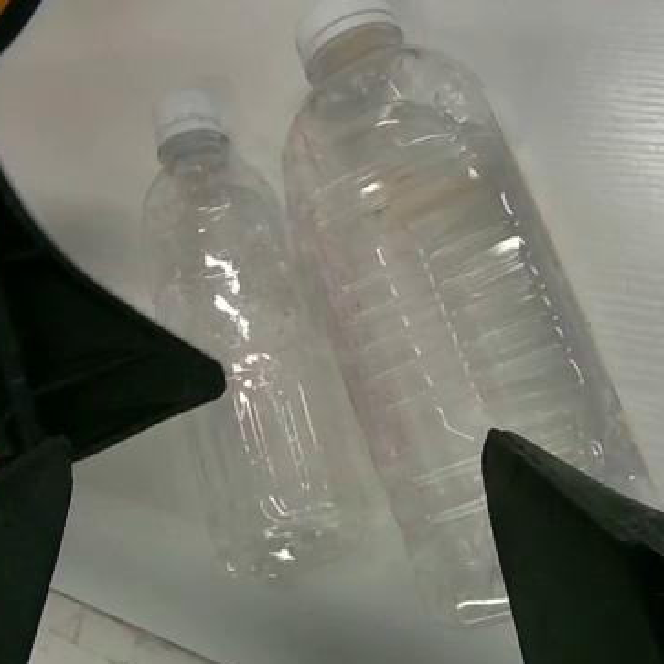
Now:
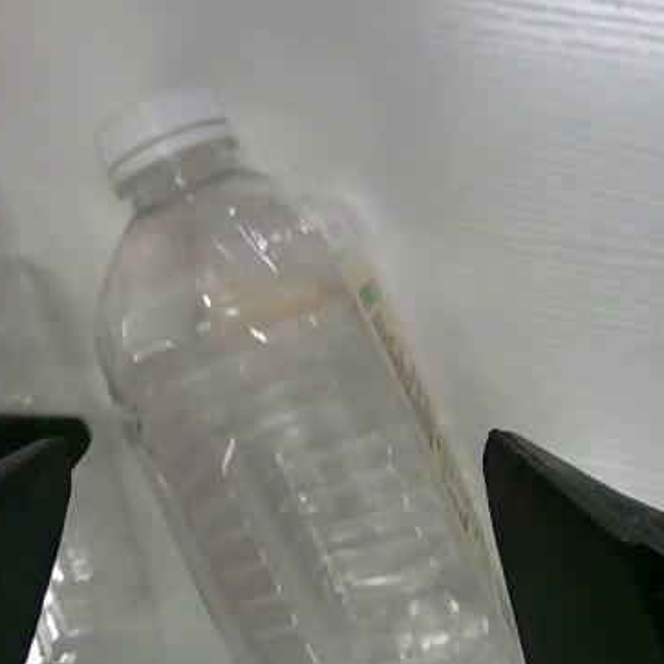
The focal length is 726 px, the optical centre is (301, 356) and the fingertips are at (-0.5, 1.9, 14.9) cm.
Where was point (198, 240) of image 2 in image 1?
[364, 98]
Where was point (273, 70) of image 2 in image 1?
[432, 5]
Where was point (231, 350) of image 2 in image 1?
[387, 180]
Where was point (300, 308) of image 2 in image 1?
[449, 144]
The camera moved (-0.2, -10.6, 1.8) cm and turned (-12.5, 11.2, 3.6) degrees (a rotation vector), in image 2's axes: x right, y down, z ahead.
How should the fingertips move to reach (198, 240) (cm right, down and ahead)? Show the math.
Same point in image 1: (364, 98)
Lens distortion: small
With the camera's turn undone = (364, 98) rotated by (12.5, -11.2, -3.6) degrees = (196, -100)
Disparity in y = -100 - 240 = -340 px
Pixels from centre = -100 - 356 = -456 px
Depth = (focal length * move down - pixels from centre * move ahead) / disparity = (726 * (-10.6) - (-456) * 1.8) / (-340) = (-7695.6 - (-820.8)) / (-340) = -6874.8 / (-340) = 20.2 cm
Right of the camera = (x - centre x) * depth / focal length = (198 - 301) * 20.2 / 726 = -2.9 cm
Down from the camera = (y - centre y) * depth / focal length = (240 - 356) * 20.2 / 726 = -3.2 cm
Offset = (right, down, depth) - fingertips = (-2.9, -3.2, 20.2) - (-0.5, 1.9, 14.9) = (-2.4, -5.1, 5.3) cm
Would the fingertips close on that exact spot? no
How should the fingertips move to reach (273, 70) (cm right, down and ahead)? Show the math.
Same point in image 1: (432, 5)
Lens distortion: small
With the camera's turn undone = (432, 5) rotated by (12.5, -11.2, -3.6) degrees = (266, -215)
Disparity in y = -215 - 70 = -285 px
Pixels from centre = -215 - 356 = -571 px
Depth = (focal length * move down - pixels from centre * move ahead) / disparity = (726 * (-10.6) - (-571) * 1.8) / (-285) = (-7695.6 - (-1027.8)) / (-285) = -6667.8 / (-285) = 23.4 cm
Right of the camera = (x - centre x) * depth / focal length = (273 - 301) * 23.4 / 726 = -0.9 cm
Down from the camera = (y - centre y) * depth / focal length = (70 - 356) * 23.4 / 726 = -9.2 cm
Offset = (right, down, depth) - fingertips = (-0.9, -9.2, 23.4) - (-0.5, 1.9, 14.9) = (-0.4, -11.1, 8.5) cm
Would the fingertips close on that exact spot? no
